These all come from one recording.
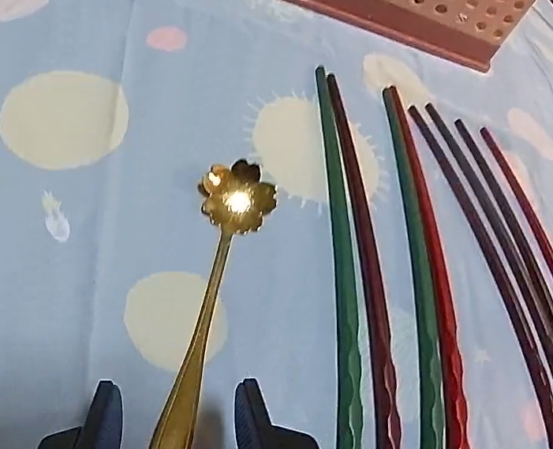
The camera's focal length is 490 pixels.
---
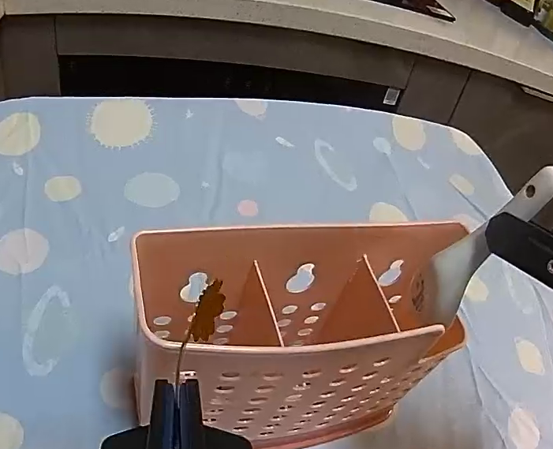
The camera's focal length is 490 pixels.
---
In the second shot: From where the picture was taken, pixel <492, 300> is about 0.441 m away.
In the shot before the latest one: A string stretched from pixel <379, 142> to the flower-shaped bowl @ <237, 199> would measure 0.089 m.
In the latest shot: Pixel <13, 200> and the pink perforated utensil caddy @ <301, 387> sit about 0.303 m from each other.
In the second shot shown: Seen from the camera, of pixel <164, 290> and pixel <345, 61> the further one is pixel <345, 61>.
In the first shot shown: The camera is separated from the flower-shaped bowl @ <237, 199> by 0.181 m.
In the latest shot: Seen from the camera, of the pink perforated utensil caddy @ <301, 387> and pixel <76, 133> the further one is pixel <76, 133>.
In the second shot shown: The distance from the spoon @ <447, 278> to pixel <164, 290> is 0.136 m.
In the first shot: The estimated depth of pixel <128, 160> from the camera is 0.173 m.
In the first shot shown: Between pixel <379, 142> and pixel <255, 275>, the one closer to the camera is pixel <255, 275>.
